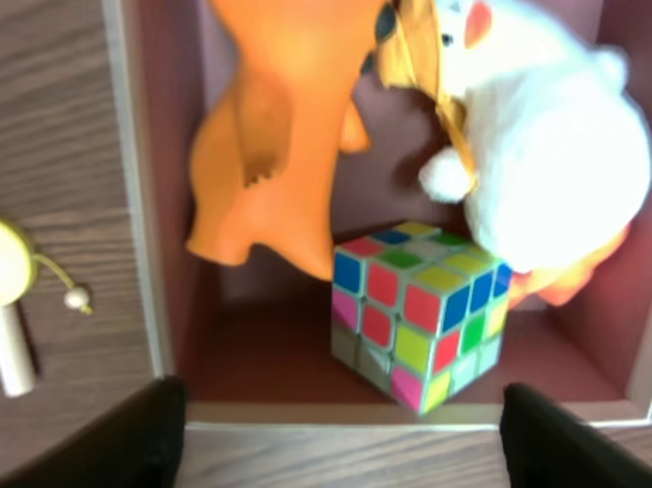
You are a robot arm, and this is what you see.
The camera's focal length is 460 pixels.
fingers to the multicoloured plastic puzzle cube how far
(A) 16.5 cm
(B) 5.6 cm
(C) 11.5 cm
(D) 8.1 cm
(D)
